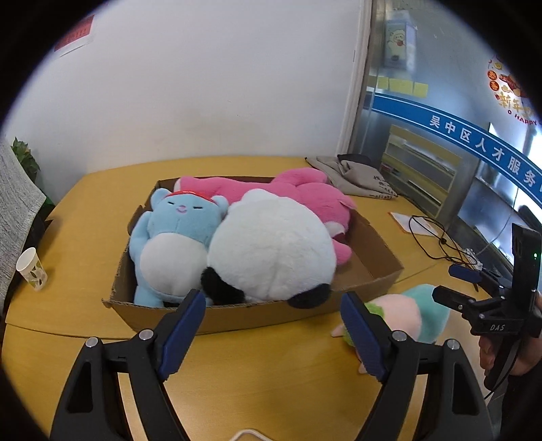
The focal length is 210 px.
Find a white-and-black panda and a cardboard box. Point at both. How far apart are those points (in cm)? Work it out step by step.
White-and-black panda: pixel (271, 250), depth ≈ 20.8 cm
Cardboard box: pixel (373, 268), depth ≈ 38.0 cm
Gap across the image ≈ 21.0 cm
Depth gap = 38.0 − 20.8 = 17.2 cm
Distance = √(gap across the image² + depth gap²) = √(21.0² + 17.2²) = 27.1 cm
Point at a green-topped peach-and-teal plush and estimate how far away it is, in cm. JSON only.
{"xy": [413, 311], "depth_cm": 20.9}
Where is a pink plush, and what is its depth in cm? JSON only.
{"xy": [305, 186], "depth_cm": 41.7}
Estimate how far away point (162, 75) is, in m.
0.543
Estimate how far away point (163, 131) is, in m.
0.694
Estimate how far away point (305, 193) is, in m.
0.402
